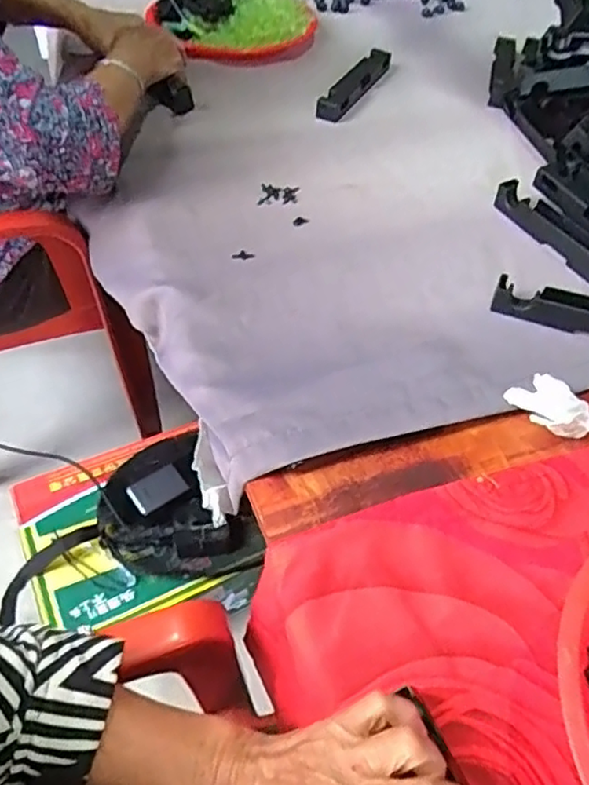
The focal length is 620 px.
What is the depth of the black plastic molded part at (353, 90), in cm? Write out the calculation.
Opposite edges: (387, 51), (320, 118)
Physical span ≈ 13.0 cm
Span in pixels = √((387 − 320)² + (118 − 51)²) = 95 px
Distance from the camera = focal length × physical span ÷ span in pixels = 620 × 13.0 ÷ 95 = 84.8 cm
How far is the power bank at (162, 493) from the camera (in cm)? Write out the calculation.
Opposite edges: (133, 504), (181, 475)
Physical span ≈ 8.0 cm
Span in pixels = √((181 − 133)² + (504 − 475)²) = 56 px
Distance from the camera = focal length × physical span ÷ span in pixels = 620 × 8.0 ÷ 56 = 88.6 cm
